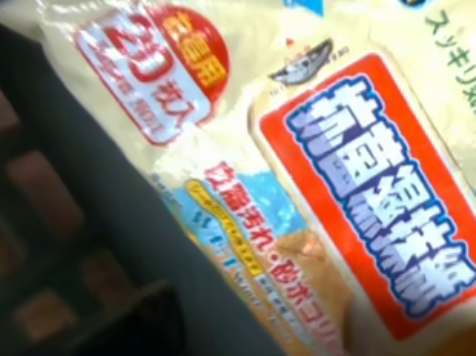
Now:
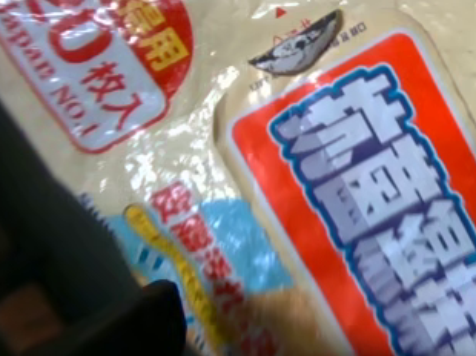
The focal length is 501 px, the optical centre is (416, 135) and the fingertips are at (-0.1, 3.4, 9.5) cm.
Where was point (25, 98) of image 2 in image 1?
[111, 109]
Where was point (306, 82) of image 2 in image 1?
[308, 88]
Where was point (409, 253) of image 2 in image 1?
[385, 203]
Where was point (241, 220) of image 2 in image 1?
[269, 185]
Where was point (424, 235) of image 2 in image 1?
[395, 190]
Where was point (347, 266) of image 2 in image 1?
[343, 213]
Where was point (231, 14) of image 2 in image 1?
[255, 44]
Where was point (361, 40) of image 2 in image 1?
[346, 59]
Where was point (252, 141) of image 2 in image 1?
[273, 131]
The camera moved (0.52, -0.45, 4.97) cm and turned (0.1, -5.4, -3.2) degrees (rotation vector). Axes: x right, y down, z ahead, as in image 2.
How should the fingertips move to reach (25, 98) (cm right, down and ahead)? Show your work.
Match in image 1: (111, 109)
Lens distortion: small
With the camera's turn undone = (111, 109) rotated by (-0.1, 5.4, 3.2) degrees = (174, 96)
Shift in x = 174 - 25 = 149 px
Pixels from centre = 174 - 416 = -242 px
Depth = (focal length * move right - pixels from centre * move ahead) / shift = (501 * 0.52 - (-242) * 4.97) / 149 = (260.52 - (-1202.74)) / 149 = 1463.26 / 149 = 9.8 cm
Right of the camera ≈ -7.8 cm
Down from the camera ≈ -0.7 cm
Offset = (right, down, depth) - fingertips = (-7.8, -0.7, 9.8) - (-0.1, 3.4, 9.5) = (-7.7, -4.1, 0.3) cm
Between the fingers? no
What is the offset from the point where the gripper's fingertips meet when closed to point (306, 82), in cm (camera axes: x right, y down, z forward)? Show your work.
Match in image 1: (308, 88)
Lens distortion: small
With the camera's turn undone = (308, 88) rotated by (-0.1, 5.4, 3.2) degrees = (359, 85)
Shift in x = 359 - 306 = 53 px
Pixels from centre = 359 - 416 = -57 px
Depth = (focal length * move right - pixels from centre * move ahead) / shift = (501 * 0.52 - (-57) * 4.97) / 53 = (260.52 - (-283.29)) / 53 = 543.81 / 53 = 10.3 cm
Right of the camera = (x - centre x) * depth / focal length = (306 - 416) * 10.3 / 501 = -2.3 cm
Down from the camera = (y - centre y) * depth / focal length = (82 - 135) * 10.3 / 501 = -1.1 cm
Offset = (right, down, depth) - fingertips = (-2.3, -1.1, 10.3) - (-0.1, 3.4, 9.5) = (-2.2, -4.5, 0.8) cm
Between the fingers? no
